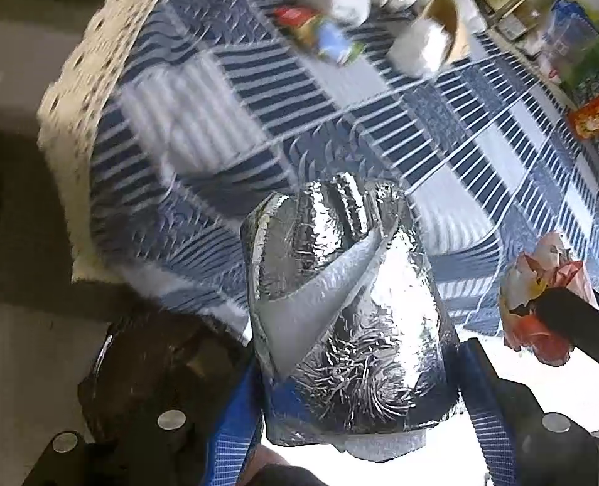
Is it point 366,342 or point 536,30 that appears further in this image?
point 536,30

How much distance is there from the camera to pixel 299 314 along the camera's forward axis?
0.310 feet

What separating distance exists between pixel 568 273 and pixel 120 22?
29.0 centimetres

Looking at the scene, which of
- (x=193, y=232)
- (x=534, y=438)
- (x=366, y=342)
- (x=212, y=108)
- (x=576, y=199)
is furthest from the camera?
(x=576, y=199)

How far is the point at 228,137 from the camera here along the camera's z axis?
216 millimetres

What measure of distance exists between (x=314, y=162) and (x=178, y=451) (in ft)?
0.647

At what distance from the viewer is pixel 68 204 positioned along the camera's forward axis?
0.256 meters

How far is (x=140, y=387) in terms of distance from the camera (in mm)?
510

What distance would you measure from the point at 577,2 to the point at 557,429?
81.1 cm

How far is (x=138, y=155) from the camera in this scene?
20.0cm

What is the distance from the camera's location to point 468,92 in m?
0.393

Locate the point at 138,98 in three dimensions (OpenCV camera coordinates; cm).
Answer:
(-9.2, -7.8, 19.2)

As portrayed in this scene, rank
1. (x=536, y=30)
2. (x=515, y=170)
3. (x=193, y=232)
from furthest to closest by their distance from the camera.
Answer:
(x=536, y=30)
(x=515, y=170)
(x=193, y=232)

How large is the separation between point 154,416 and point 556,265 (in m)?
0.170

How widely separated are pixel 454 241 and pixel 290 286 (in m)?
0.244

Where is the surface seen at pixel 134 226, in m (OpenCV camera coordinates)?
(-0.113, -0.011, 0.247)

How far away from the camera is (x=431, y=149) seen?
311mm

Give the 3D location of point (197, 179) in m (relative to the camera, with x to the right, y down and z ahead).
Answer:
(-0.062, -0.038, 0.225)

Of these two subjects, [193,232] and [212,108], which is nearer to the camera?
[212,108]

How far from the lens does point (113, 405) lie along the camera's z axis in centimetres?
43.9

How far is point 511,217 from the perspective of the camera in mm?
343

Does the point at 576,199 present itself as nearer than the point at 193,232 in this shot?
No

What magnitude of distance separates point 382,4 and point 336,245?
35.1 centimetres
